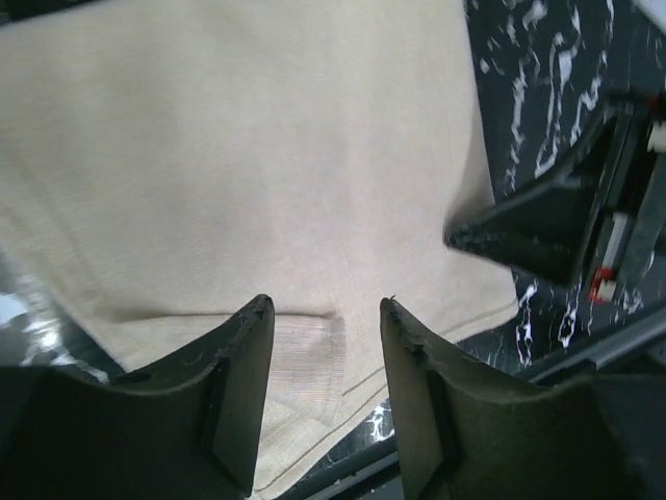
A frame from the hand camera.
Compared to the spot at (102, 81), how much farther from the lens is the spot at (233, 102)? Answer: 2.6 centimeters
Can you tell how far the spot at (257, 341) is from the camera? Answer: 11.6 centimeters
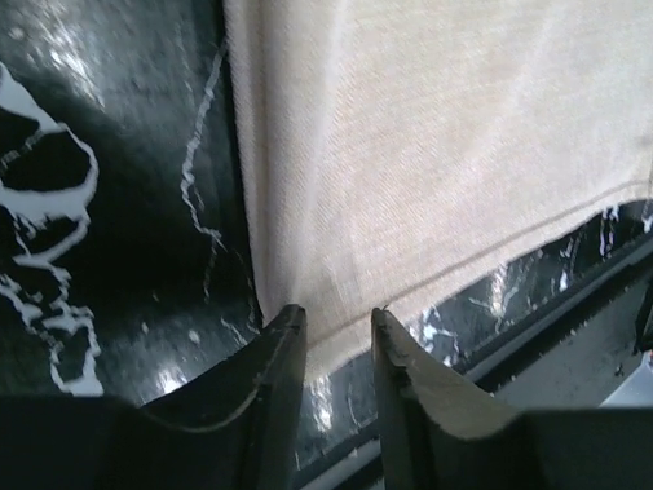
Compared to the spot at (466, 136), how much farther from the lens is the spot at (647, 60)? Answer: 6.2 centimeters
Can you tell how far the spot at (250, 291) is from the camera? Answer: 15.0 centimeters
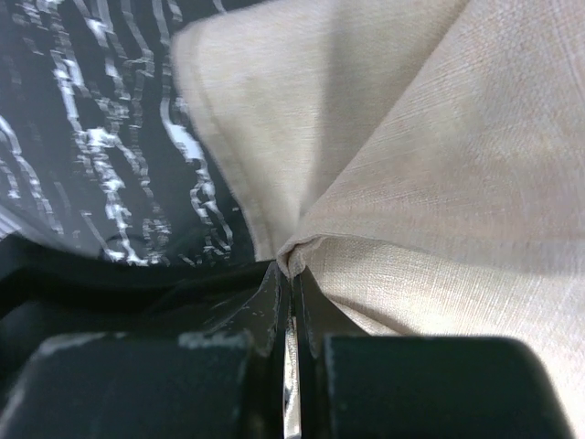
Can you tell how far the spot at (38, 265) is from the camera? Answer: 11.1 centimeters
